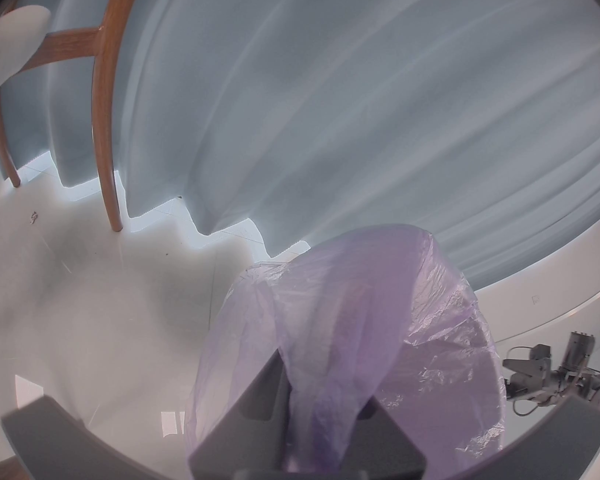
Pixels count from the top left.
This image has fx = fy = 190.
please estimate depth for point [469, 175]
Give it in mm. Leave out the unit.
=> 373
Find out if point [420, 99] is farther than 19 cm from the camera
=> yes
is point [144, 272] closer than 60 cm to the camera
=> yes
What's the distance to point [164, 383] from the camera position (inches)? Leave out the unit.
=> 10.6
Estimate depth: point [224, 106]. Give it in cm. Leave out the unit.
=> 26.5
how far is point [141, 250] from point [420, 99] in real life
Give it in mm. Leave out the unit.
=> 641
